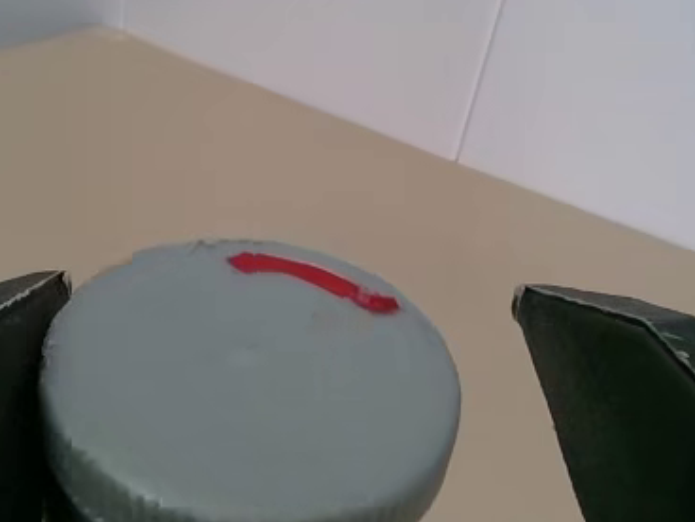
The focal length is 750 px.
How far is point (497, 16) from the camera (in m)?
0.56
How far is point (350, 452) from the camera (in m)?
0.07
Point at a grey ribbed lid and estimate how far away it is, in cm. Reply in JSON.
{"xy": [250, 424], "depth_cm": 6.8}
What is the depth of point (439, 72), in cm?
60.8
